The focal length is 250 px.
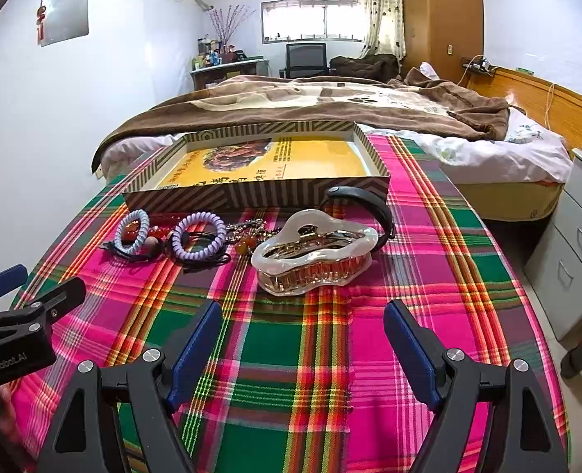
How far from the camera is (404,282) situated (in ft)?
0.598

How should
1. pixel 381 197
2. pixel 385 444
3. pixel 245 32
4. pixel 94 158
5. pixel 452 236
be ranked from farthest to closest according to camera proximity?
pixel 245 32
pixel 94 158
pixel 381 197
pixel 452 236
pixel 385 444

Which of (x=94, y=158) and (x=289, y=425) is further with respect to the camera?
(x=94, y=158)

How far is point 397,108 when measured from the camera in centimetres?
86.4

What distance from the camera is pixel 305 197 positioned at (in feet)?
0.855

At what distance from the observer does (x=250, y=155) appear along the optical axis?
0.385 m

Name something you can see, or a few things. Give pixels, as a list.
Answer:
- purple coil hair tie [199, 237]
- blue coil hair tie [132, 229]
- black band [368, 204]

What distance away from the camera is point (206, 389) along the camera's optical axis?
0.419 ft

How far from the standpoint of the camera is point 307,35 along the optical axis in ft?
6.966

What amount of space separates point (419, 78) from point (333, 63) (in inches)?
35.90

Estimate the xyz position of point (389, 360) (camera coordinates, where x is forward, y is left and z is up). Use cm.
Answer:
(13.5, -6.1, -7.7)

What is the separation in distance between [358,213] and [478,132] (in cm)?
82.3

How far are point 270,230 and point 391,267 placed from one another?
4.53 inches

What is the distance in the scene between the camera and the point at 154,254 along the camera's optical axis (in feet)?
0.725

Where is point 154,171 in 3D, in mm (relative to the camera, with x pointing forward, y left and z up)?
(337, 209, 98)

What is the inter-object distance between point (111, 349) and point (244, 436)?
0.400ft

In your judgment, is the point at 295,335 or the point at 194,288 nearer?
the point at 295,335

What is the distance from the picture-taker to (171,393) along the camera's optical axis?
60 millimetres
